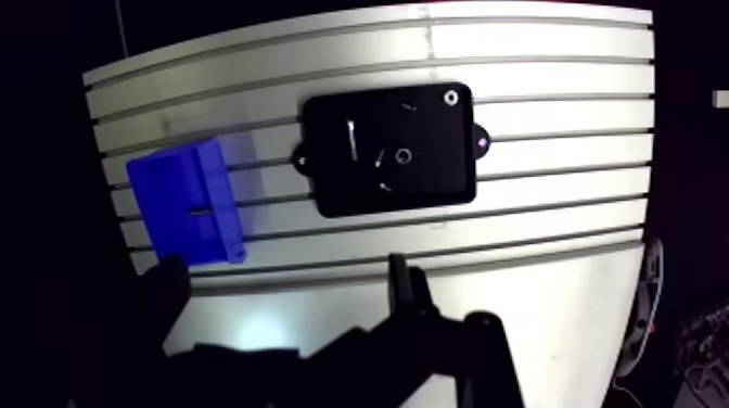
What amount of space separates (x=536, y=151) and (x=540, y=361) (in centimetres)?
35.6

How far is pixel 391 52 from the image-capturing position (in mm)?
461

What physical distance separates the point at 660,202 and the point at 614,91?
139.4cm

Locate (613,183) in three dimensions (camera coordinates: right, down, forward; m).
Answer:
(0.362, -0.045, 0.514)

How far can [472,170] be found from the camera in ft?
1.63

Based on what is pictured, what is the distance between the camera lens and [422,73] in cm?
46.9

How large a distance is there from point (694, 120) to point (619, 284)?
137.2 centimetres

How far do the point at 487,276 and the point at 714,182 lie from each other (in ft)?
5.68

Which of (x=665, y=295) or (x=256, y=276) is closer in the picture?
(x=256, y=276)

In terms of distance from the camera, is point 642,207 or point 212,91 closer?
point 212,91

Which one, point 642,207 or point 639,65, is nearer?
point 639,65

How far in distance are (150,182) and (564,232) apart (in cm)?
56.4

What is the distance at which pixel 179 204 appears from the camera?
529mm

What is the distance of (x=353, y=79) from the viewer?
18.66 inches

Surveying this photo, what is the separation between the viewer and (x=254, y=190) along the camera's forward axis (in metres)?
0.53

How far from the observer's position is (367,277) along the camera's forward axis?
0.57 meters

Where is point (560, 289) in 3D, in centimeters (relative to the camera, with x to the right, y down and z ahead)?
(30.0, 11.1, 56.5)

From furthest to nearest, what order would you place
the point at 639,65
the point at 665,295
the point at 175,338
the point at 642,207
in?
the point at 665,295
the point at 175,338
the point at 642,207
the point at 639,65

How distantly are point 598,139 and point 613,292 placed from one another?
0.826ft

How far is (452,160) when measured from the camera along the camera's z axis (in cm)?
50.4

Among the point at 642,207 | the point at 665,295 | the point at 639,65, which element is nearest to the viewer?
the point at 639,65

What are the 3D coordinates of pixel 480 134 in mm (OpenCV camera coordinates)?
(145, -99, 484)

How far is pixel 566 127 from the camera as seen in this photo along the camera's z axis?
0.49 metres
